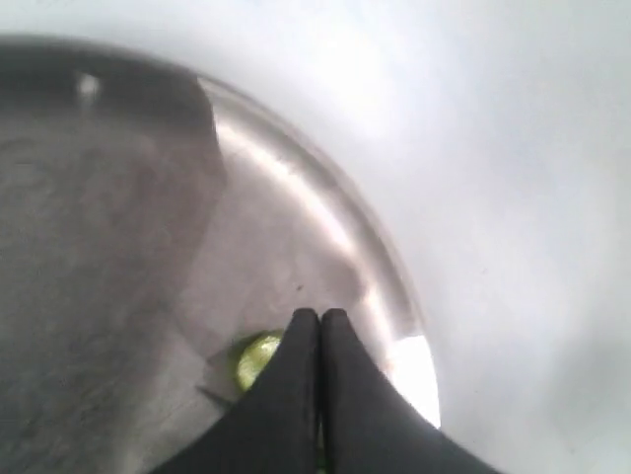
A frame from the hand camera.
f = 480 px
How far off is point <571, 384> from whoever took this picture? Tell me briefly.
11.4 inches, roughly.

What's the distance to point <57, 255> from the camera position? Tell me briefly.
The camera is 5.6 inches from point <57, 255>.

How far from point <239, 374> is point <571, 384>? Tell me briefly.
I get 8.7 inches.

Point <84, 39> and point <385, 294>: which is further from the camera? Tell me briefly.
Point <385, 294> is farther.

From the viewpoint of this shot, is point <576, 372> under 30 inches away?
Yes

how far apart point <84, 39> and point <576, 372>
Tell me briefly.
Close to 12.2 inches.

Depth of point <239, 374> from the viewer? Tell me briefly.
Around 6.6 inches.

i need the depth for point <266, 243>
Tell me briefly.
7.3 inches or so.

